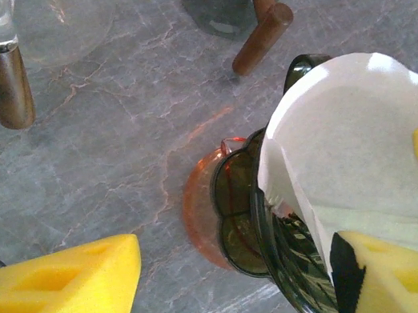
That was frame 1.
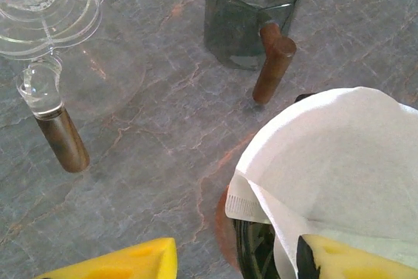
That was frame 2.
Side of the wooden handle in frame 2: right.
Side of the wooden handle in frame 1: left.
